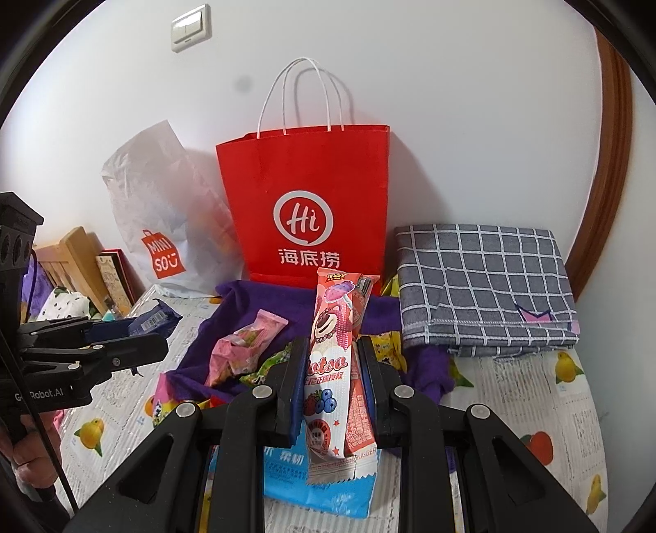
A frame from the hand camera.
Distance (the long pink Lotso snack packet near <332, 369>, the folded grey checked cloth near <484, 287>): 0.35 metres
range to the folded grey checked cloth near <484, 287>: 0.35 metres
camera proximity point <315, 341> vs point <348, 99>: Point <315, 341>
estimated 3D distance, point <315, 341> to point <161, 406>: 0.24 metres
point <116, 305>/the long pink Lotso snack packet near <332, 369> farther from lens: Point <116, 305>
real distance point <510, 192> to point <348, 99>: 0.32 metres
